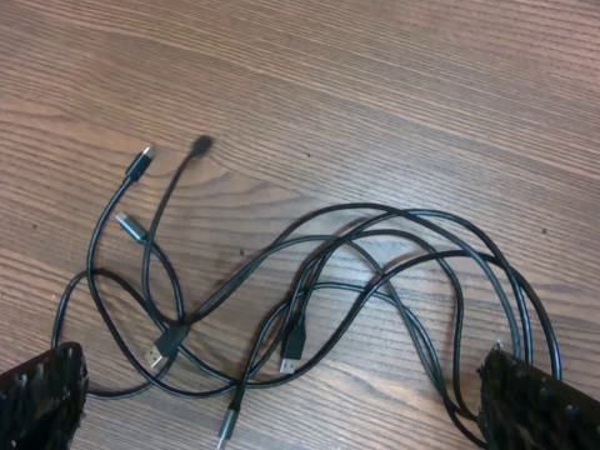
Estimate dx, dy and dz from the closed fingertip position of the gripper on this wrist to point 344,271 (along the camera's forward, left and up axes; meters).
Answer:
(0.240, -0.039, -0.005)

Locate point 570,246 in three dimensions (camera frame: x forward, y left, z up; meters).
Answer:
(0.342, -0.226, -0.018)

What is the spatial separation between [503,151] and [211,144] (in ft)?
0.812

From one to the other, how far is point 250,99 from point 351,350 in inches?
8.89

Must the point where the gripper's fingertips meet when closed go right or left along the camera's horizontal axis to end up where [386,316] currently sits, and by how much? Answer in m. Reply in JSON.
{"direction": "right", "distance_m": 0.073}

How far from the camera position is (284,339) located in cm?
32.8

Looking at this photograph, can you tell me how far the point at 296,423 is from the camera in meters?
0.322

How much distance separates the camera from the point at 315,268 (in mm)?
335

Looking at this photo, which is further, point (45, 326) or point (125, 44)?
point (125, 44)

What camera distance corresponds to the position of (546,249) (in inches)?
13.43

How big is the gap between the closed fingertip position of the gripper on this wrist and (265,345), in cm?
24.3

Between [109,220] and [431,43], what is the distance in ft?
1.036

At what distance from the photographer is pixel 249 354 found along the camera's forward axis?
0.326m

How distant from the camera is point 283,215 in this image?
33.8cm

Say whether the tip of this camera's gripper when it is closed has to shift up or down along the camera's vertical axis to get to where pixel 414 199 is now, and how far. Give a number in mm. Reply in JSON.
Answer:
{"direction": "up", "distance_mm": 55}

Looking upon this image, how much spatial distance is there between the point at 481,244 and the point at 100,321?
1.048ft

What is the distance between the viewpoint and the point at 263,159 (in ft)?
1.123

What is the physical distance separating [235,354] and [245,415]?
0.049 metres

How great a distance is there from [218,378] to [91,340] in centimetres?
10.7

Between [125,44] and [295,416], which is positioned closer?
[295,416]

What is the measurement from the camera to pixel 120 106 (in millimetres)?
344

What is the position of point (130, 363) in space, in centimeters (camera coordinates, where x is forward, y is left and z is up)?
(32.3, 13.7, -11.1)

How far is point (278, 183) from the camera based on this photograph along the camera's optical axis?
341mm

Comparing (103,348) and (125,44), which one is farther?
(125,44)

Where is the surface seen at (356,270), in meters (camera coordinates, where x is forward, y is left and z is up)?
(0.335, -0.046, -0.037)
